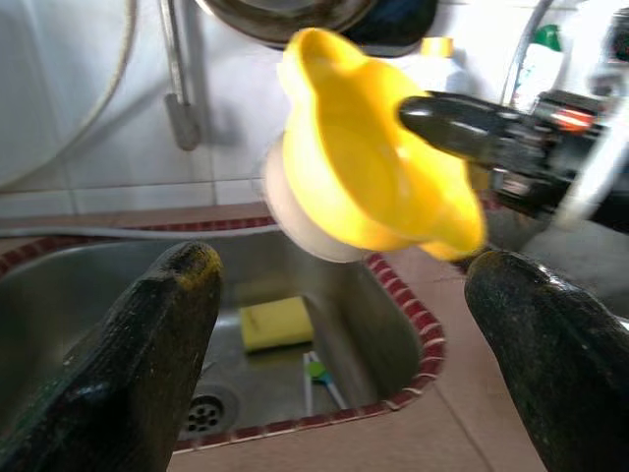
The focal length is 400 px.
> How much further away from here is the point at [295, 337] than the point at [403, 438]? I need it in centimetres. A rough figure will do.
30 centimetres
> please estimate depth for the sponge near [274, 323]
I need it in centimetres. A rough figure will do.
54 centimetres
> Tell me the distance from the viewpoint to the point at [177, 107]. I need it in centimetres. A rough figure will do.
46 centimetres
> Is it more than 20 centimetres from the camera to the point at [23, 115]? Write 1 for yes and 0 for no.
1
> What's the distance from my viewpoint to the point at [219, 177]? I need it in centimetres. A rough figure will do.
58 centimetres
> What distance is the point at [112, 156] from the camera at? I need it in centimetres. A rough figure will do.
54 centimetres
> Between the point at [295, 337] and the sponge near [274, 323], what's the distance? I need it in centimetres. A rough figure will do.
3 centimetres
